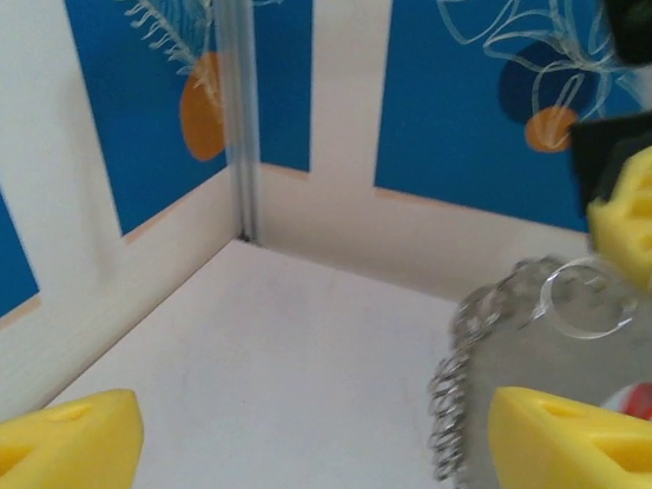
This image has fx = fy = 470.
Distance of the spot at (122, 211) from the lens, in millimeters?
588 mm.
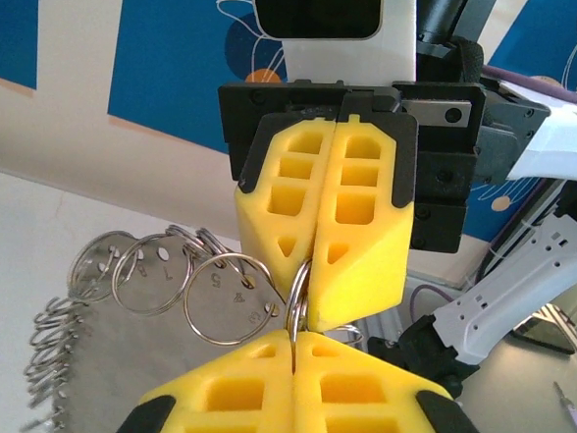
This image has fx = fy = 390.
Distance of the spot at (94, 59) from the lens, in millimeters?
586 mm.
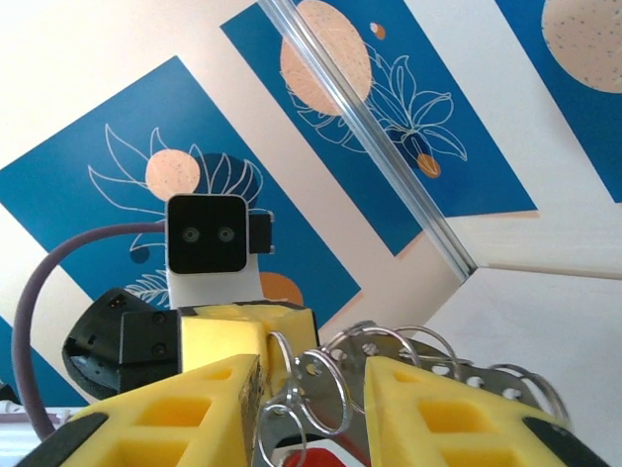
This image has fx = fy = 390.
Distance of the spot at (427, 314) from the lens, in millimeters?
911 mm.
